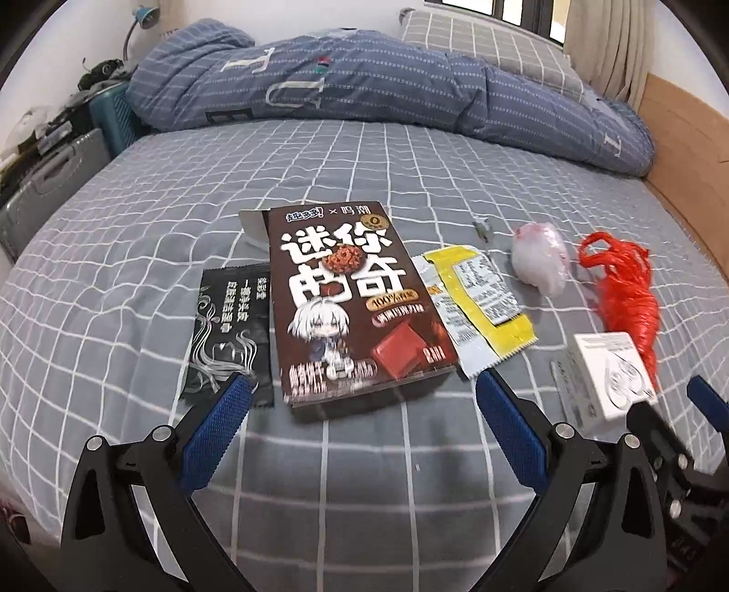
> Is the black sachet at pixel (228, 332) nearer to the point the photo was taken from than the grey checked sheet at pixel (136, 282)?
yes
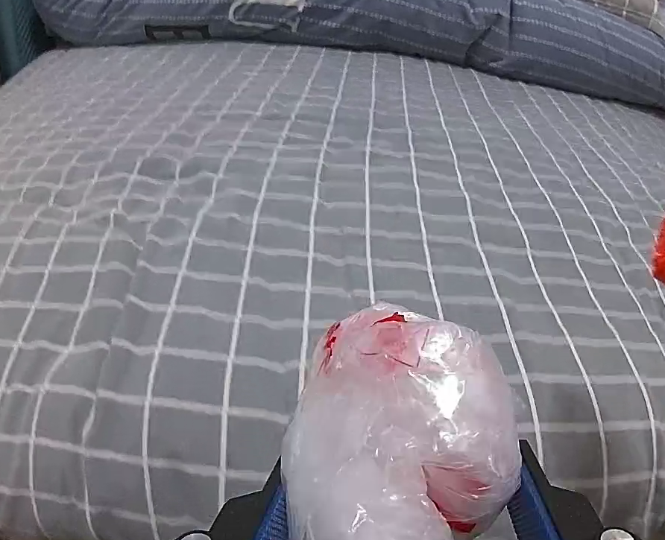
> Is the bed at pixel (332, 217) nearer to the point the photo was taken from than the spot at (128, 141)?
yes
